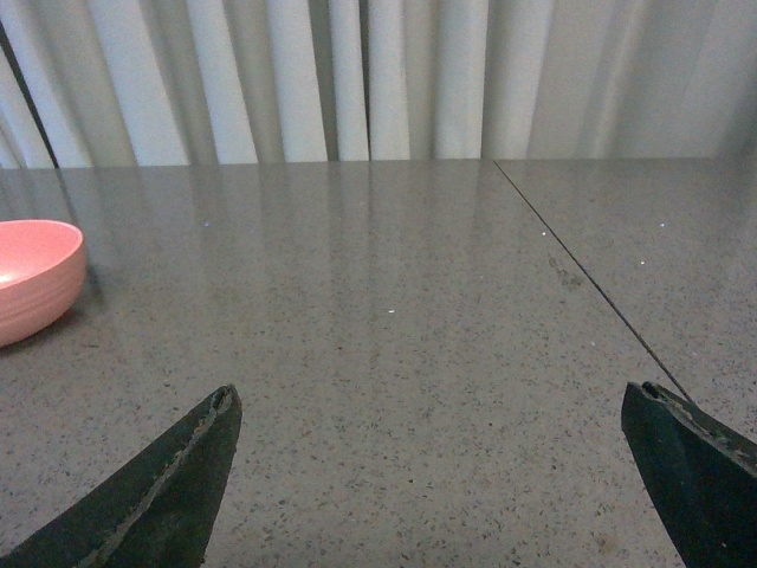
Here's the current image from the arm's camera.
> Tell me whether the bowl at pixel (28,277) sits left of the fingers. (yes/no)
Yes
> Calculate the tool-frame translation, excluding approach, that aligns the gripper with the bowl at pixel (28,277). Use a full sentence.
To center the bowl at pixel (28,277) on the tool axis, the gripper moves 22.8 cm to the left and 7.0 cm down.
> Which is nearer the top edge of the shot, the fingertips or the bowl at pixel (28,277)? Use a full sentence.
The bowl at pixel (28,277) is nearer the top of the shot than the fingertips.
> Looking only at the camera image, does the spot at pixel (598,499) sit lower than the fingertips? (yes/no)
Yes.
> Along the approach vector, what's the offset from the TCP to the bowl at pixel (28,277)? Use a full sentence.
Along the tool axis, the bowl at pixel (28,277) sits beyond the tool tip by 17.9 cm.
